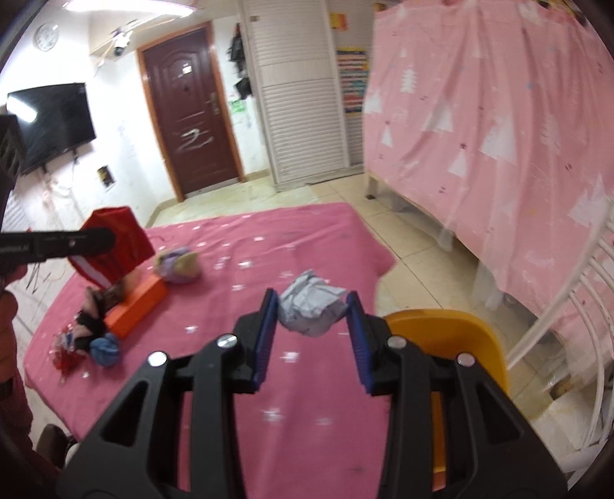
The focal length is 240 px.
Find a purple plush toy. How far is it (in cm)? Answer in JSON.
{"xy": [177, 265], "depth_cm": 24.1}
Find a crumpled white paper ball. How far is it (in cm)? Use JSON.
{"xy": [311, 303], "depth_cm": 10.2}
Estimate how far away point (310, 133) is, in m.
2.04
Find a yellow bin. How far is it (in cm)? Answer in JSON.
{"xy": [453, 334], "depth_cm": 29.2}
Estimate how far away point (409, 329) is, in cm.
30.9
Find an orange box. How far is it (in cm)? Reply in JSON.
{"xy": [138, 307], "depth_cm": 20.8}
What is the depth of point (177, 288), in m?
0.25
